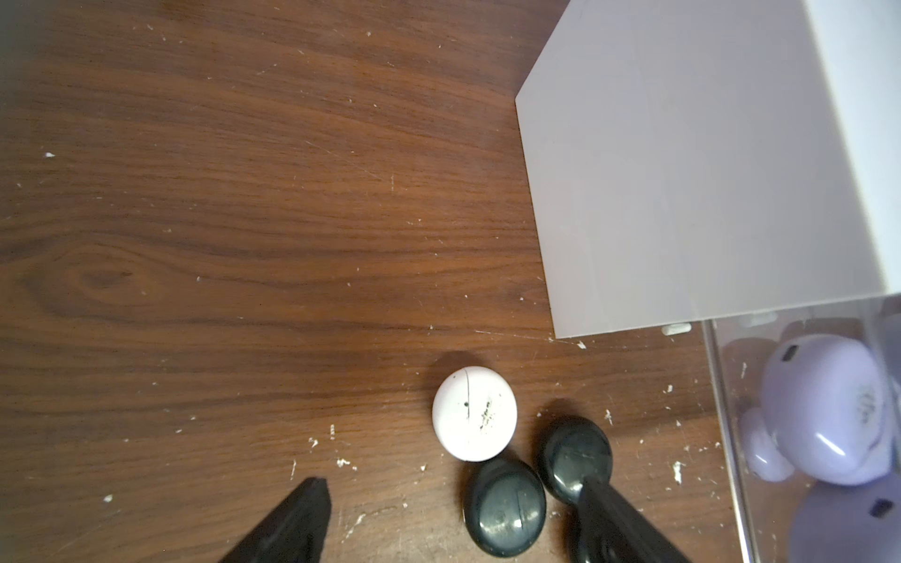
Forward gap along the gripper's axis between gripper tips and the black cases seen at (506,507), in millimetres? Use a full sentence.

In the pointing direction, the distance still to close between the jaws and the black cases seen at (506,507) is 42 mm.

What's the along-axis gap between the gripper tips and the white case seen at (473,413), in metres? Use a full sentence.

Moving straight along its axis, the tool tip reaches the level of the white case seen at (473,413) after 0.07 m.

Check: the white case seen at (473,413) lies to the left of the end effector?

no

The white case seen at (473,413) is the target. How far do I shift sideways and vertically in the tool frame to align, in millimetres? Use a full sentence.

Aligning the claw with the white case seen at (473,413) in gripper coordinates takes 13 mm right and 42 mm down.

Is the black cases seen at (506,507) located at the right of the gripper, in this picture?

yes

